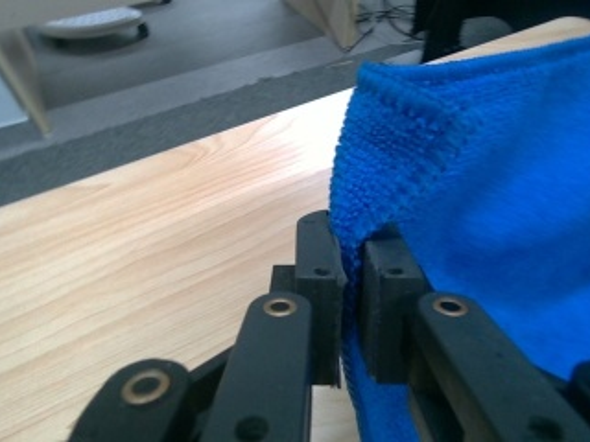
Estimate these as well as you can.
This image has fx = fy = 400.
Could you check which is nearer to the camera, the point at 58,238 or the point at 428,345? Use a full sentence.
=> Comparing how far the point at 58,238 and the point at 428,345 are from the camera, the nearer is the point at 428,345.
Which is the more distant of the point at 78,336 and the point at 401,242? Use a full sentence.
=> Of the point at 78,336 and the point at 401,242, the one sitting further away is the point at 78,336.
How far back from the lens is the point at 129,264? Use a full sentence.
=> The point at 129,264 sits 266 millimeters from the camera.
How far is the point at 216,341 located from the point at 401,242? Use a full sentence.
=> The vector from the point at 216,341 to the point at 401,242 has a length of 167 millimeters.
Pick the nearer of the point at 190,172 and the point at 216,341. Use a full sentence.
=> Between the point at 190,172 and the point at 216,341, the one more in the foreground is the point at 216,341.
